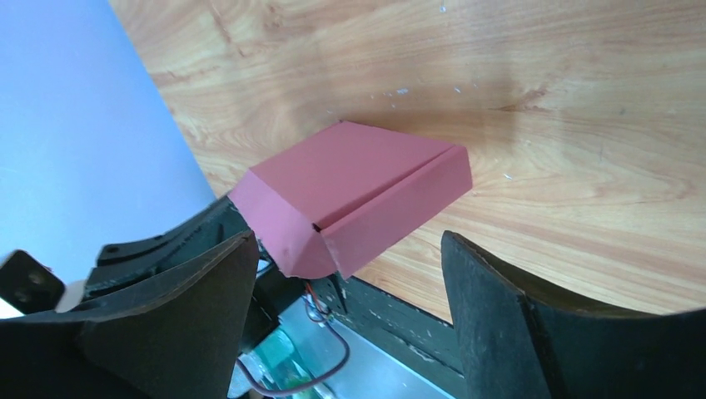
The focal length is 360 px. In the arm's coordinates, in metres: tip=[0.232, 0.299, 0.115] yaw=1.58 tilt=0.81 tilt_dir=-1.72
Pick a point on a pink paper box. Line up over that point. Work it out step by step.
Pink paper box: pixel (344, 193)
Where the gripper would land: (345, 233)
Error right in the image: about -0.017 m
Error up in the image: about 0.002 m
Image right, in the arm's axes = (cos(yaw), sin(yaw)) = (cos(1.58), sin(1.58)) = (-0.009, 1.000)
Image up, in the arm's axes = (-sin(yaw), cos(yaw)) = (-1.000, -0.009)
Move = error right * image right + error up * image up = -0.017 * (-0.009, 1.000) + 0.002 * (-1.000, -0.009) = (-0.002, -0.017) m
New position = tip + move = (0.232, 0.299) + (-0.002, -0.017) = (0.230, 0.282) m
Length of the move = sqrt((-0.002)^2 + (-0.017)^2) = 0.017 m
Lined up already (within 0.02 m)? 0.017 < 0.02, so yes
